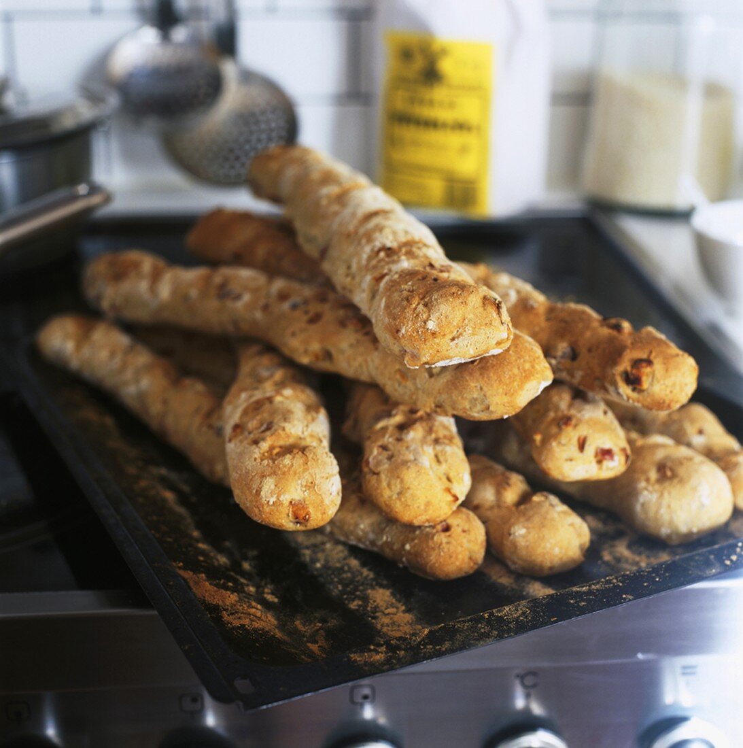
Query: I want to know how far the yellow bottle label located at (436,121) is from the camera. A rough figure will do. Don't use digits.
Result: One hundred seven centimetres
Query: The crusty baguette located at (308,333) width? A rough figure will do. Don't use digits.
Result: Four centimetres
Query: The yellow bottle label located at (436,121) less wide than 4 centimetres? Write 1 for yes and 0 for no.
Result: 0
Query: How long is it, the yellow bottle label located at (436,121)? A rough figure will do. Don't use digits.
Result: Thirteen centimetres
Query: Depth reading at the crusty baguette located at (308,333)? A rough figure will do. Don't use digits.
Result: Seventy-six centimetres
